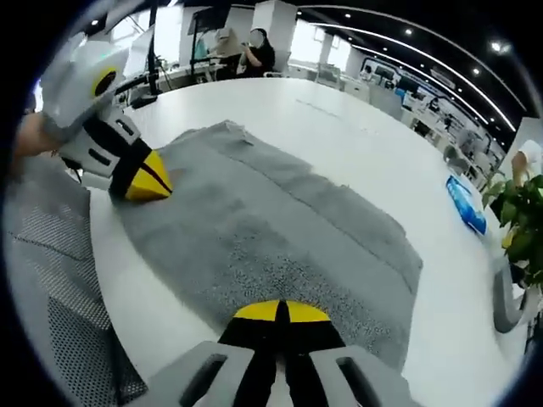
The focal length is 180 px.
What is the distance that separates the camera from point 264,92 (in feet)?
1.624

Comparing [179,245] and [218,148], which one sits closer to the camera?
[179,245]

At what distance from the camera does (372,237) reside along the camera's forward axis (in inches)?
6.27

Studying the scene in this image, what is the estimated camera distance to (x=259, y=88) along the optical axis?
53.8 cm

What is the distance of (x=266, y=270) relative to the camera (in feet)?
0.400

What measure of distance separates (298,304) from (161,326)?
10.0 centimetres

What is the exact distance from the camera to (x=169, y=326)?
9.3cm

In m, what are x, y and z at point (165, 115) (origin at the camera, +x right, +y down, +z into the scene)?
(-0.268, -0.242, 0.311)

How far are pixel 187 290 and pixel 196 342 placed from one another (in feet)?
0.131

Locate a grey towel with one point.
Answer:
[271, 229]

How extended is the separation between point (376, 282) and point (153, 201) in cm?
22.2

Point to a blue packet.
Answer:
[464, 203]

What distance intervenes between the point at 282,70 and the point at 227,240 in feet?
7.990

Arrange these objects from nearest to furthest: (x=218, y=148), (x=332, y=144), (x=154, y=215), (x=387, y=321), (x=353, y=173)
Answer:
1. (x=387, y=321)
2. (x=154, y=215)
3. (x=218, y=148)
4. (x=353, y=173)
5. (x=332, y=144)

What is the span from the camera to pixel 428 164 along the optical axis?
387 millimetres

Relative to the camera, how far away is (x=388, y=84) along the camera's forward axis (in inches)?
127.36

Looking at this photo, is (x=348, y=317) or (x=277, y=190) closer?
(x=348, y=317)

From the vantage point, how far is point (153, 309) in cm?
9.7

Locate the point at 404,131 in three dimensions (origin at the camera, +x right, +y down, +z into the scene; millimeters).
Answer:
(545, -373, 572)
